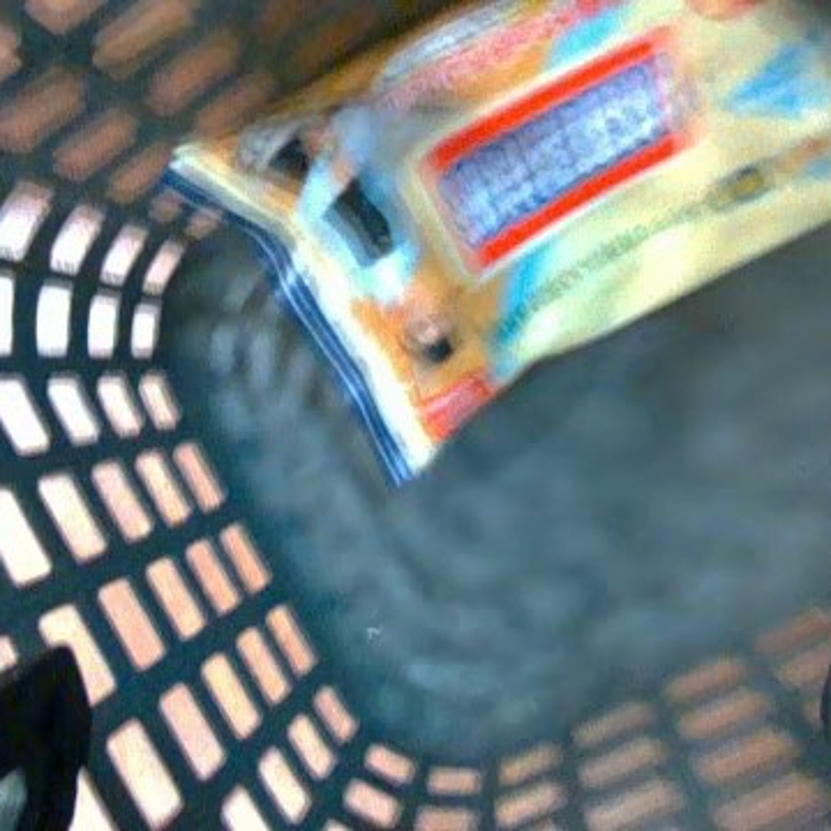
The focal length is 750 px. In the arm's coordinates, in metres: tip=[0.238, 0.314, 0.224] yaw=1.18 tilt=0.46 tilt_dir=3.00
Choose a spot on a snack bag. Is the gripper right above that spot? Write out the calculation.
Snack bag: at (569, 151)
Going straight down, the gripper lands at: (522, 500)
Offset right in the picture ≈ 0.016 m
Offset up in the picture ≈ 0.119 m
Picture right, in the arm's axes = (cos(yaw), sin(yaw)) = (cos(1.18), sin(1.18)) = (0.381, 0.925)
Picture up, in the arm's axes = (-sin(yaw), cos(yaw)) = (-0.925, 0.381)
Move = offset right × picture right + offset up × picture up = 0.016 × (0.381, 0.925) + 0.119 × (-0.925, 0.381) = (-0.104, 0.060) m
Target = tip + move = (0.238, 0.314) + (-0.104, 0.060) = (0.134, 0.374) m
Distance to move = √((-0.104)² + 0.060²) = 0.120 m
Lined up (within 0.02 m)? 0.120 ≥ 0.02, so no
